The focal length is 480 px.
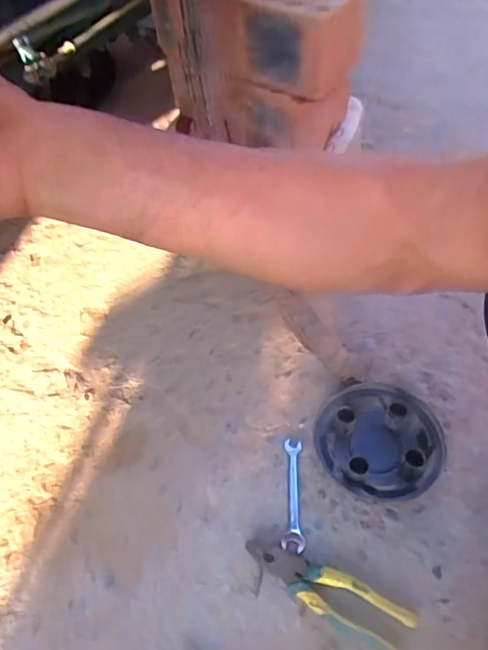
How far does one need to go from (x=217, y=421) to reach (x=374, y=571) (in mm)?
276

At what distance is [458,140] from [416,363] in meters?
0.724

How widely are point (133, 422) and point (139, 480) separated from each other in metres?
0.090

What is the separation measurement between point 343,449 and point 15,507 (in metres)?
0.429

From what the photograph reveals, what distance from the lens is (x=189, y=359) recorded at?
0.744 metres

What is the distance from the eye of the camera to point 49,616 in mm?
538

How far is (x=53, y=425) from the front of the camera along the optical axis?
2.289 feet

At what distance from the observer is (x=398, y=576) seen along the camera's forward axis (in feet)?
1.772

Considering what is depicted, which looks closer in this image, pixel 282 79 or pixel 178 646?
pixel 178 646

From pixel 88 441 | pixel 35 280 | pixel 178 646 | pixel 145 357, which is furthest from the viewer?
pixel 35 280

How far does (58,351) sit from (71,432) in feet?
0.501

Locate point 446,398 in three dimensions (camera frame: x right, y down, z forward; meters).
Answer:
(0.289, 0.105, 0.672)

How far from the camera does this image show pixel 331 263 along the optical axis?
12.26 inches

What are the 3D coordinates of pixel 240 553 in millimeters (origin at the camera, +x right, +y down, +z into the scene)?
(-4, 273, 565)

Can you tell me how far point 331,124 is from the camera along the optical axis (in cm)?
62.4

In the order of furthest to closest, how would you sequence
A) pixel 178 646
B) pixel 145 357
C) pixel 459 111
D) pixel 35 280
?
pixel 459 111 → pixel 35 280 → pixel 145 357 → pixel 178 646

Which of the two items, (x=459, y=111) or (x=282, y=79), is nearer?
(x=282, y=79)

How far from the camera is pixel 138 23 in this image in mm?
1344

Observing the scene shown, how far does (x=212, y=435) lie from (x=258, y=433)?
6.3cm

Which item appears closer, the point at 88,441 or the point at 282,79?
the point at 282,79

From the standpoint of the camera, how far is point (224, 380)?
716 millimetres

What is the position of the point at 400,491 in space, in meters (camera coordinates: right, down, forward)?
(0.191, 0.204, 0.572)

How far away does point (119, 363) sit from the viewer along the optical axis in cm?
75.4
